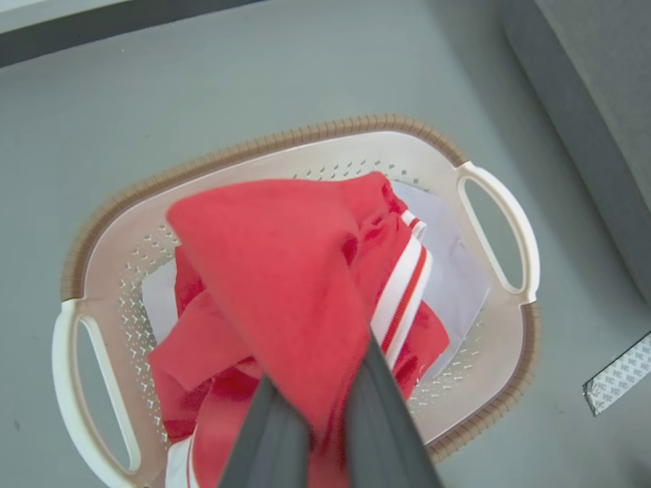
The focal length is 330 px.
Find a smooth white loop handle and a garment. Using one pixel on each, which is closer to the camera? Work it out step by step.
Smooth white loop handle: pixel (472, 173), depth ≈ 24.6 cm
Garment: pixel (458, 287), depth ≈ 29.1 cm
Comparison: 24.6 < 29.1
Closer: smooth white loop handle
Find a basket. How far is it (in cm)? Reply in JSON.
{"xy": [328, 151], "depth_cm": 25.5}
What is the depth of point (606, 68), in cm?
31.7
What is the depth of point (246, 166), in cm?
23.3
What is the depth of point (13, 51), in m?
0.339
